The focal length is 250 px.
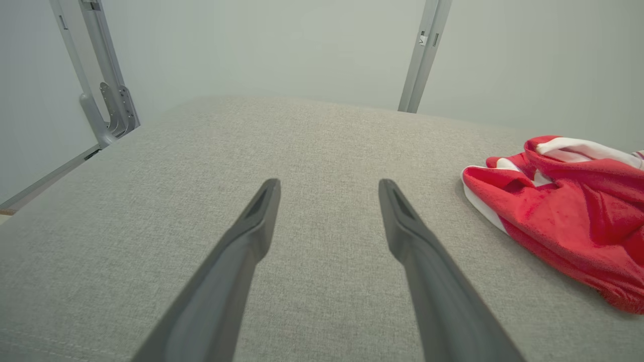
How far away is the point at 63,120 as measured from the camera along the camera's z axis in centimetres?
68.3

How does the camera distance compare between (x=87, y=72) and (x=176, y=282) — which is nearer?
(x=176, y=282)

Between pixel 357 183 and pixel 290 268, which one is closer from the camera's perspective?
pixel 290 268

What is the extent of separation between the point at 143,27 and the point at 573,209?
1.07 m

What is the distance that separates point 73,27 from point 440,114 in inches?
45.93

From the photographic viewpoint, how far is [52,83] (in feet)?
2.07

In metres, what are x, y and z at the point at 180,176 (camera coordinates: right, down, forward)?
(-0.161, 0.005, 0.274)

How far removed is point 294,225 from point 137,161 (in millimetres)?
220

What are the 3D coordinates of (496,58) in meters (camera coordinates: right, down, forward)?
(0.516, -0.341, 0.720)

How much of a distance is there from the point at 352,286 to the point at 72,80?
3.252 ft

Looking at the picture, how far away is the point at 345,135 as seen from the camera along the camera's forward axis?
1.225 ft

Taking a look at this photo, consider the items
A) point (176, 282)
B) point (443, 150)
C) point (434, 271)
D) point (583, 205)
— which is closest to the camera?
point (434, 271)

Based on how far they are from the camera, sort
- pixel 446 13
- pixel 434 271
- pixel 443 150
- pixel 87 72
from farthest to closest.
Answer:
pixel 87 72
pixel 446 13
pixel 443 150
pixel 434 271

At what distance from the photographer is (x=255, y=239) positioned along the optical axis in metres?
0.08

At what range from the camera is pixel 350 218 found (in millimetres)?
245

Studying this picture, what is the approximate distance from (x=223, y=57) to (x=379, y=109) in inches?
22.35

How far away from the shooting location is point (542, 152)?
25.4cm

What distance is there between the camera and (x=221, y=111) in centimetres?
42.6

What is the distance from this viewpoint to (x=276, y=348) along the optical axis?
6.59 inches

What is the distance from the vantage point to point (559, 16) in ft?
2.11

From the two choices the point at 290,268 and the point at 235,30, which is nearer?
the point at 290,268

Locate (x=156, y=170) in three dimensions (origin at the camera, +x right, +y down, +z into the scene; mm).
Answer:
(-195, -1, 281)

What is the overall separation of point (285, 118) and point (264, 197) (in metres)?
0.33
